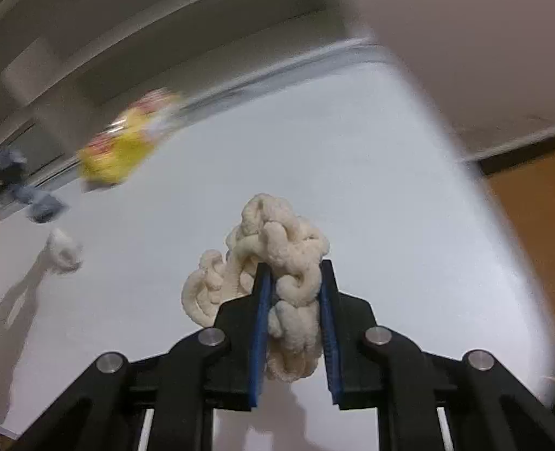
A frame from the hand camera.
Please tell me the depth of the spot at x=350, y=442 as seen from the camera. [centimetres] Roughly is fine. 16 centimetres
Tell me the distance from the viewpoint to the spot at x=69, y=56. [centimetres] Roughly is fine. 46 centimetres
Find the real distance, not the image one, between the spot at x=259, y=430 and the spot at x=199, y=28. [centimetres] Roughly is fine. 55 centimetres
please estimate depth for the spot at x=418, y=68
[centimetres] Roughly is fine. 60 centimetres
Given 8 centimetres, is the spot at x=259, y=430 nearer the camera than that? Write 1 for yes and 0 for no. 0
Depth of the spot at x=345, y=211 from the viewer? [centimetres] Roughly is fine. 24 centimetres
